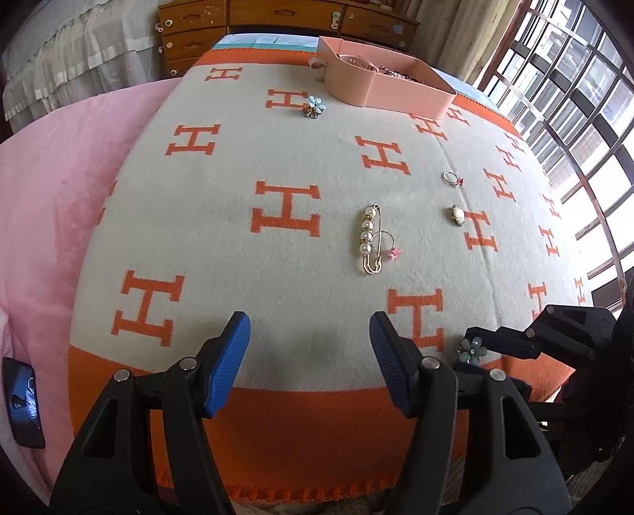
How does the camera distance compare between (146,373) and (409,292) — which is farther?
(409,292)

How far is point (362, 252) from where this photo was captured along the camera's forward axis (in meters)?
0.16

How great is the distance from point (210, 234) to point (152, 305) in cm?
6.0

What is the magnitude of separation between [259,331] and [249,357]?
0.053ft

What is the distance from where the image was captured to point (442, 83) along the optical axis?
25.6cm

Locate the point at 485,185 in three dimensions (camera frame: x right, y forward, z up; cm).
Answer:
(20.1, 22.2, 7.2)

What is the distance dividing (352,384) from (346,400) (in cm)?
1.1

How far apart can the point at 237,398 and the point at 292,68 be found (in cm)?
37.0

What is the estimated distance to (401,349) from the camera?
0.08m

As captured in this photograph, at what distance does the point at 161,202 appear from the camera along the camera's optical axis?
15.5 cm

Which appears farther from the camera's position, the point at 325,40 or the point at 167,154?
the point at 325,40

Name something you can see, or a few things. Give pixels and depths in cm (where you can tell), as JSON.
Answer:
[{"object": "phone", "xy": [22, 400]}, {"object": "pink bedcover", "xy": [60, 178]}, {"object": "oval pearl brooch", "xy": [458, 215], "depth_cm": 18.3}, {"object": "pink-stone ring", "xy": [390, 248]}, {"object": "pearl pin", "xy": [366, 249], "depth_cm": 15.7}, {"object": "red-stone ring", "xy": [453, 179]}]

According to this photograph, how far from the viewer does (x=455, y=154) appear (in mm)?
236

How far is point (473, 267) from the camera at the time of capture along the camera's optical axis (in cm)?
16.9

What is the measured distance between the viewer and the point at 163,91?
417 millimetres

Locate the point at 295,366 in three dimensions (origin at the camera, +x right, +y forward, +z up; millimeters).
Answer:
(-9, 123, -66)

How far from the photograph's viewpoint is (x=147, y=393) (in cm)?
5.8

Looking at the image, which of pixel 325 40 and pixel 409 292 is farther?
pixel 325 40
